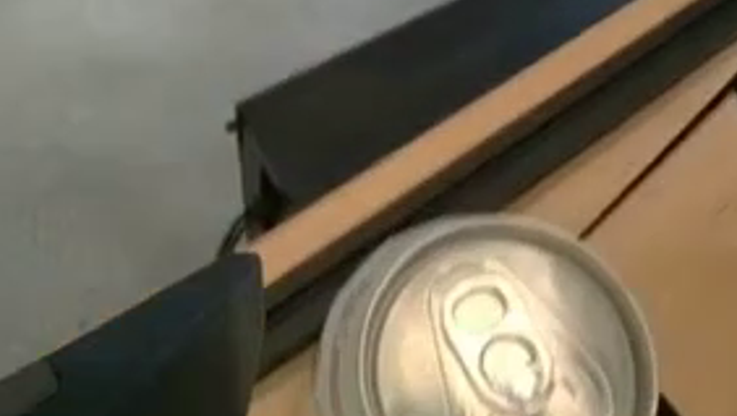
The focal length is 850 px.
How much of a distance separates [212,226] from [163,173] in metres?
0.103

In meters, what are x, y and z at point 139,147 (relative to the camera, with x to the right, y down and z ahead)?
(-0.316, -0.085, 1.190)

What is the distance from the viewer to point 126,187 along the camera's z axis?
116.9cm

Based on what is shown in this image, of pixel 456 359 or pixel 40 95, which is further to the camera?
pixel 40 95

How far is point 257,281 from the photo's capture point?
4.19 inches

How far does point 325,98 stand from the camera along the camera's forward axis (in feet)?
2.640

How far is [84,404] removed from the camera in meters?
0.069

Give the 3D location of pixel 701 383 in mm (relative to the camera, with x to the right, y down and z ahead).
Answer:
(109, 57, 275)

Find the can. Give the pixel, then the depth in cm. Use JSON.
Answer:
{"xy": [487, 372], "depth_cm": 14.6}

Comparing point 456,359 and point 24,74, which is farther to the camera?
point 24,74

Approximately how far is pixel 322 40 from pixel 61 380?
123.6 centimetres

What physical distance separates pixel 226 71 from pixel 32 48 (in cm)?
27.5

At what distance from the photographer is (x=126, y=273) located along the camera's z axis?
1126 millimetres

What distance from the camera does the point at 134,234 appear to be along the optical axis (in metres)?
1.145

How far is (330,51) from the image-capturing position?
1274 millimetres

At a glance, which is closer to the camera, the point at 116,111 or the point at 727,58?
the point at 727,58

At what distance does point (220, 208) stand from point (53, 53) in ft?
1.114

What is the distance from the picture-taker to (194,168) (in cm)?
118.7
